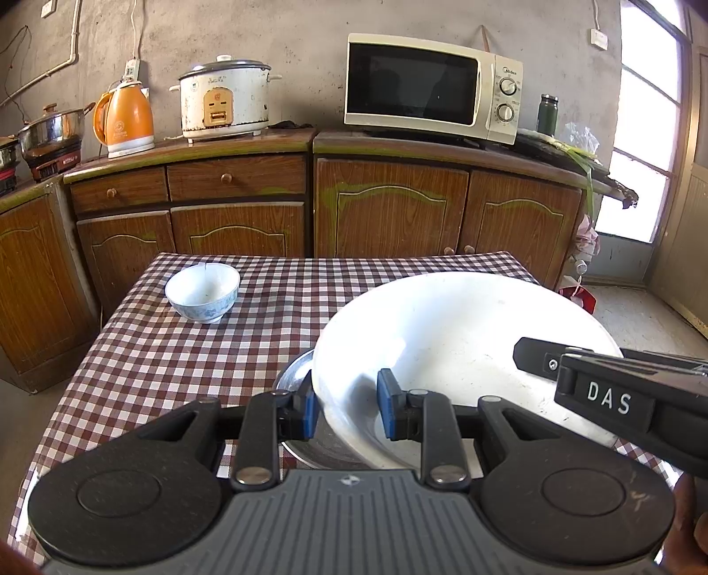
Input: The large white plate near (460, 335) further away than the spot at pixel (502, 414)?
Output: Yes
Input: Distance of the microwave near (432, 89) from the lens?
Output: Depth: 26.5 inches.
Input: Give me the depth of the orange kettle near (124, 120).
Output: About 27.2 inches.
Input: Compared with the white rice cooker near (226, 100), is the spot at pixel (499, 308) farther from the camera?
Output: No
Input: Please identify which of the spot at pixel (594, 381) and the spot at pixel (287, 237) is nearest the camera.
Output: The spot at pixel (594, 381) is closer to the camera.
